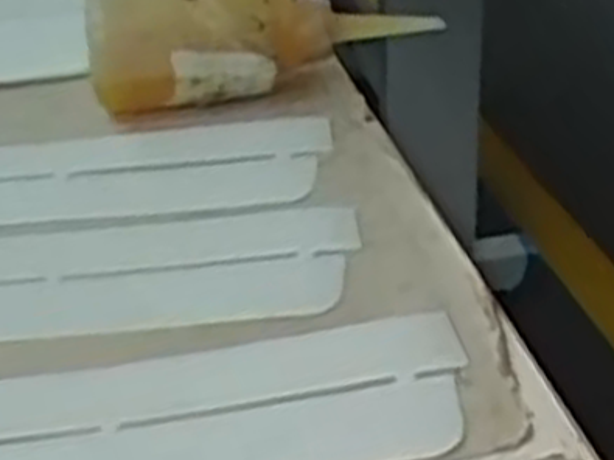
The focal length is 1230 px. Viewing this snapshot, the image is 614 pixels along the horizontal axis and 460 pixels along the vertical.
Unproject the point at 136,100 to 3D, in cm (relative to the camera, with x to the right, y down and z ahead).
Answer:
(-8.0, -6.1, 57.5)

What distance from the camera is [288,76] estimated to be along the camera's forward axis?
1.917 ft

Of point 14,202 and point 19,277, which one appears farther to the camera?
point 14,202

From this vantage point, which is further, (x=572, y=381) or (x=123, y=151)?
(x=572, y=381)

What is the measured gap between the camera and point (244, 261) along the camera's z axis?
0.466 metres

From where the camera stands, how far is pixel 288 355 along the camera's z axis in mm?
408

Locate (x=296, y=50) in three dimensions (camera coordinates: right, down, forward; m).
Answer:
(-0.005, -0.083, 0.568)

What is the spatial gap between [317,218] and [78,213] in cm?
10.2

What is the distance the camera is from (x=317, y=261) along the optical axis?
46.3cm

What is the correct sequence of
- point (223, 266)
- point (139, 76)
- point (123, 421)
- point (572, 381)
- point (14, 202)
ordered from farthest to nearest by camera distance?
point (572, 381), point (139, 76), point (14, 202), point (223, 266), point (123, 421)

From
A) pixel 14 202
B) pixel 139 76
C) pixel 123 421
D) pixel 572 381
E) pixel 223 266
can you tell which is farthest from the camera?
pixel 572 381

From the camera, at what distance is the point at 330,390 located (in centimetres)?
39.5

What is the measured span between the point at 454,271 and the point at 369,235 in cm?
4.7

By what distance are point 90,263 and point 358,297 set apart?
0.352ft

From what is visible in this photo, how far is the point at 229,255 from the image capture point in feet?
1.532

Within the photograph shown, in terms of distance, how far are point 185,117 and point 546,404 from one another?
25.4cm

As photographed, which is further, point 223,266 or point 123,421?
point 223,266

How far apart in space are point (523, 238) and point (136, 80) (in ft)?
4.246

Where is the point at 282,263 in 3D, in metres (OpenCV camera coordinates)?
(-0.009, 0.013, 0.464)

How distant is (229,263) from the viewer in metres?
0.466

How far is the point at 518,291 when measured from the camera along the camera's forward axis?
178.6cm

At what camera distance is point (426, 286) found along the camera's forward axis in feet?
1.433
